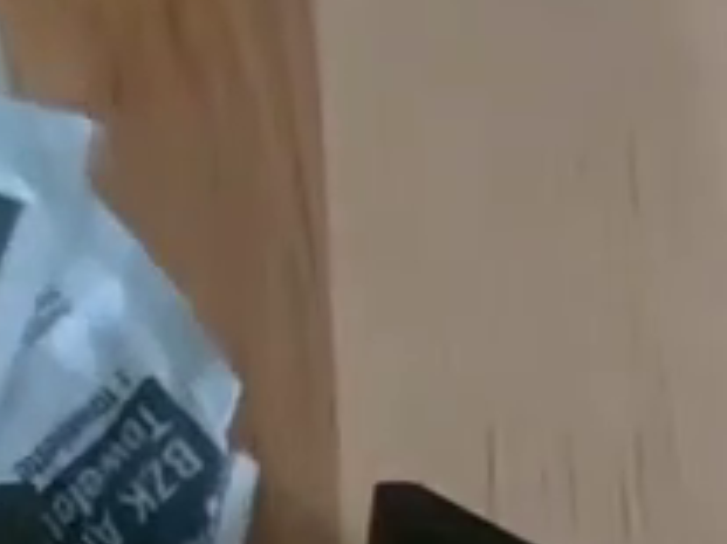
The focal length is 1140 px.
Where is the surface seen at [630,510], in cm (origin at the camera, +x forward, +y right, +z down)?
(12.3, 2.6, 2.4)

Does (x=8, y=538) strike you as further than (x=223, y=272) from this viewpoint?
No

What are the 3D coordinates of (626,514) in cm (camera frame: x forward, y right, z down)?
(12.3, 2.6, 2.5)

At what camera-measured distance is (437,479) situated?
12.0cm

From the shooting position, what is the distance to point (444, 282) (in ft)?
0.42

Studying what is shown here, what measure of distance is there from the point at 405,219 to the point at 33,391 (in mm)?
45

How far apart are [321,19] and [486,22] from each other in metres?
0.02

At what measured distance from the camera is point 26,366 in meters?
0.11

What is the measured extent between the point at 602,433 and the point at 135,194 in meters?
0.06

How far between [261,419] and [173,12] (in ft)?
0.16

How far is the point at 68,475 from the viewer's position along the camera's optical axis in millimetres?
106

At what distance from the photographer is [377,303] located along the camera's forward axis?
12.5 centimetres

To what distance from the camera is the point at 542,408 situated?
0.409ft

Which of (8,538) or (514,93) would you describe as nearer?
(8,538)

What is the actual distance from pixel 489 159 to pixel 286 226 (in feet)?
0.08

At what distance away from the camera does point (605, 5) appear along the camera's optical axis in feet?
0.47

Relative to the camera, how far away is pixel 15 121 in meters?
0.12

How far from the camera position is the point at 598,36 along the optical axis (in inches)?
5.62

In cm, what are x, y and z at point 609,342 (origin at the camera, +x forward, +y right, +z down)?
(12.9, 2.5, 0.8)
